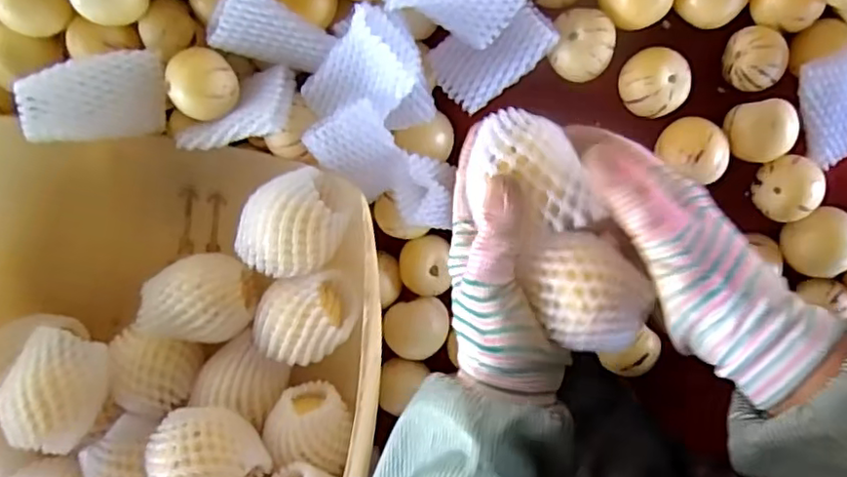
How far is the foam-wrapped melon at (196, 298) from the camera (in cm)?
43.3
